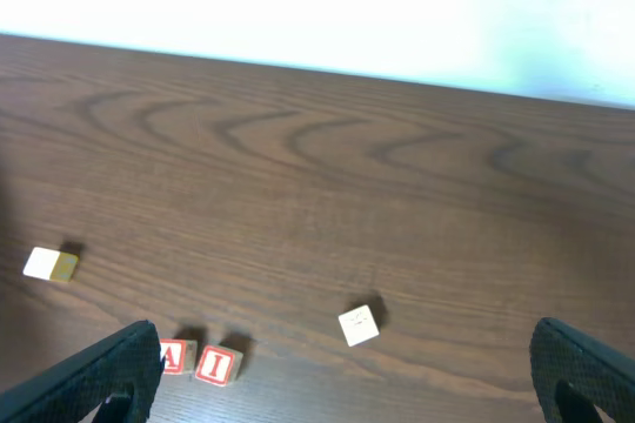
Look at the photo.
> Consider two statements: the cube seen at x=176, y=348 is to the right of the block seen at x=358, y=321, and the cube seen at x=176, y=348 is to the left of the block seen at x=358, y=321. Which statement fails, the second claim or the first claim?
The first claim
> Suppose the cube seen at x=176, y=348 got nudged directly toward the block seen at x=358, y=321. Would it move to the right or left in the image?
Right
